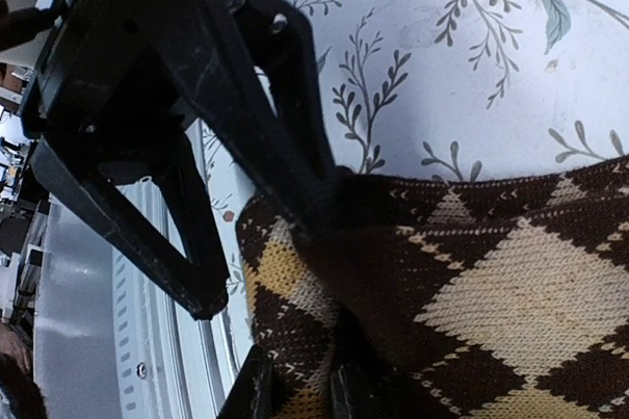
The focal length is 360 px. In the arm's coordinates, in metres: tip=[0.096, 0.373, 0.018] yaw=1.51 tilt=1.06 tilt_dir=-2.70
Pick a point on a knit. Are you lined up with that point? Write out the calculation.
Knit: pixel (485, 289)
Where the gripper would land if it went straight down: (302, 356)
Gap right in the picture ≈ 0.053 m
Gap up in the picture ≈ 0.013 m
Picture right, in the arm's axes = (cos(yaw), sin(yaw)) = (cos(1.51), sin(1.51)) = (0.061, 0.998)
Picture up, in the arm's axes = (-sin(yaw), cos(yaw)) = (-0.998, 0.061)
Move = gap right * picture right + gap up * picture up = 0.053 * (0.061, 0.998) + 0.013 * (-0.998, 0.061) = (-0.010, 0.054) m
Target = tip + move = (0.096, 0.373) + (-0.010, 0.054) = (0.086, 0.427) m
Distance to move = sqrt((-0.010)^2 + 0.054^2) = 0.055 m
Lined up (within 0.02 m)? 0.055 >= 0.02, so no
